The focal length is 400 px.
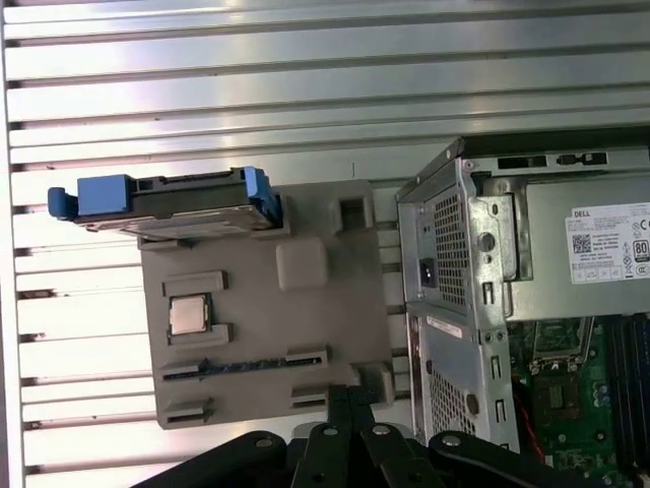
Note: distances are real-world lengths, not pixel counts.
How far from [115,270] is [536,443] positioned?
1.364 ft

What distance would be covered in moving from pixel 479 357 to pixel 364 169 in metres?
0.224

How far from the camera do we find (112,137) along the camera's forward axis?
37.9cm

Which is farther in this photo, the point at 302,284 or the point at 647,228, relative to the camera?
the point at 302,284

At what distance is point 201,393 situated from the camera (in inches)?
14.19

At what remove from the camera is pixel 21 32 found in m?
0.381

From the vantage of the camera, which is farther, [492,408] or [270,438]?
[492,408]

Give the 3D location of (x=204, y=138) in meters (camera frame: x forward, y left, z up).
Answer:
(0.380, 0.112, 0.105)

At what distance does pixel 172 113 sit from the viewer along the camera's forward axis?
38.1 cm

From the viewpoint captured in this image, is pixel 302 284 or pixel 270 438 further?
pixel 302 284

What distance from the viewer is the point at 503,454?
4.02 inches

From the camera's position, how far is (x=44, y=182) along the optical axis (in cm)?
37.5

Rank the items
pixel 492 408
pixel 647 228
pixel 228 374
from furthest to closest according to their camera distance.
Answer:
1. pixel 228 374
2. pixel 647 228
3. pixel 492 408

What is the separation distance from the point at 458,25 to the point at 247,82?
21.4 cm

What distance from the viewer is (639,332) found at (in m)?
0.357

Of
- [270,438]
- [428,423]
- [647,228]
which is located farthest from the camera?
[428,423]

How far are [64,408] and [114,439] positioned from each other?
2.15 inches

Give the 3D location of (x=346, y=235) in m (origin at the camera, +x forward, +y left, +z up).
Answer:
(0.372, -0.022, 0.013)

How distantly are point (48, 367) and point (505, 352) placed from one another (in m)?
0.388

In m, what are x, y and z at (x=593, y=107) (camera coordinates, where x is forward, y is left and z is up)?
(0.391, -0.265, 0.140)

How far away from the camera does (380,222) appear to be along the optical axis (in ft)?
1.252

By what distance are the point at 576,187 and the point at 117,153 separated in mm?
375

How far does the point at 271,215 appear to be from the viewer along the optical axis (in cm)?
29.8
